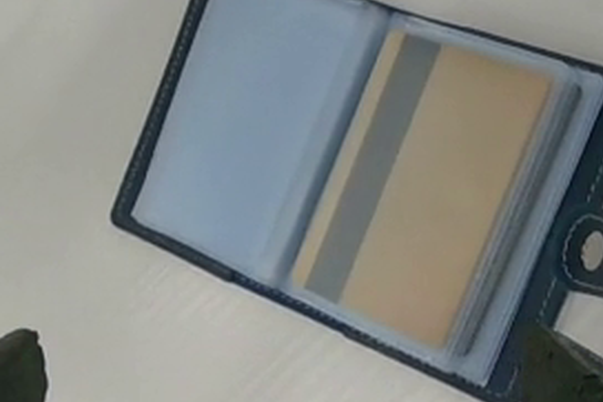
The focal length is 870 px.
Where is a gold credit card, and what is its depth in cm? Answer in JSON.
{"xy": [431, 158], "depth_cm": 26.3}
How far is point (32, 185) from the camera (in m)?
0.346
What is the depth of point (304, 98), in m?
0.286
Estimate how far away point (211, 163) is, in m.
0.299
